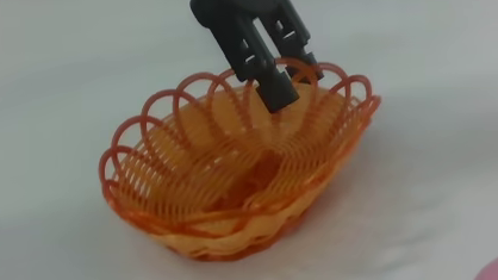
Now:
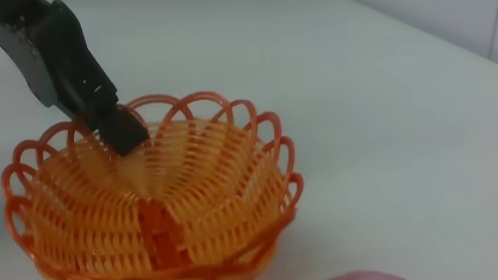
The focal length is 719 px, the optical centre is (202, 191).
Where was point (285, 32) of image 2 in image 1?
[428, 2]
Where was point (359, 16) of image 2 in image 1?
out of view
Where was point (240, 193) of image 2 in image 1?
moved
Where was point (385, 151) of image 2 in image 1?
out of view
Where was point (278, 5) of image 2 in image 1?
out of view
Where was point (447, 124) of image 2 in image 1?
out of view
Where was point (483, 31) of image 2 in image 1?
out of view
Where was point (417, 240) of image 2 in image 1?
out of view
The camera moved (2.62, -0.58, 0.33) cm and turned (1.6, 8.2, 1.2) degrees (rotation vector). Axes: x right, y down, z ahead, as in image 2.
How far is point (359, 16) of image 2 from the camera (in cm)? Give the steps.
Match in image 1: out of view, so can't triangulate
Depth ≈ 69.5 cm
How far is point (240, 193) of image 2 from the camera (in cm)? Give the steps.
Match in image 1: it moved, so can't triangulate
Depth ≈ 36.8 cm
